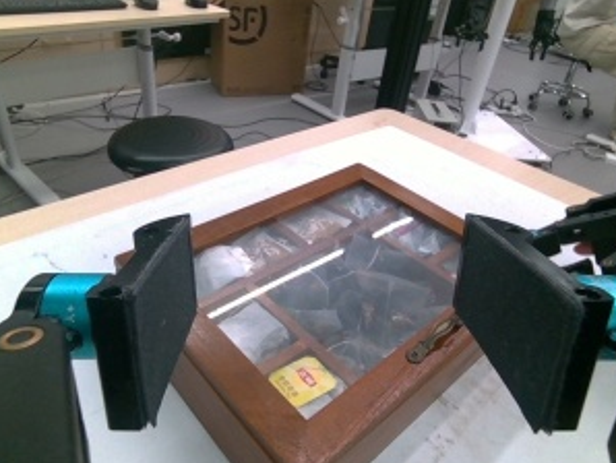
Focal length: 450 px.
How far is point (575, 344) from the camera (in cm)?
7.1
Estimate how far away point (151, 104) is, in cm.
190.7
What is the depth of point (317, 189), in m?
0.410
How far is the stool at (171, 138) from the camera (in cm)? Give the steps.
Actual size ≈ 29.5 cm
Edge pixels: (108, 157), (216, 126)
Size in pixels = sqrt((216 - 108)^2 + (157 - 126)^2) = 112 px
Depth = focal length * actual size / size in pixels = 450 * 29.5 / 112 = 118.5 cm
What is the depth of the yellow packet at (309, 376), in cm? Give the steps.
Actual size ≈ 3.0 cm
Edge pixels: (281, 391), (326, 369)
Size in pixels = sqrt((326 - 281)^2 + (391 - 369)^2) = 50 px
Depth = focal length * actual size / size in pixels = 450 * 3.0 / 50 = 27.0 cm
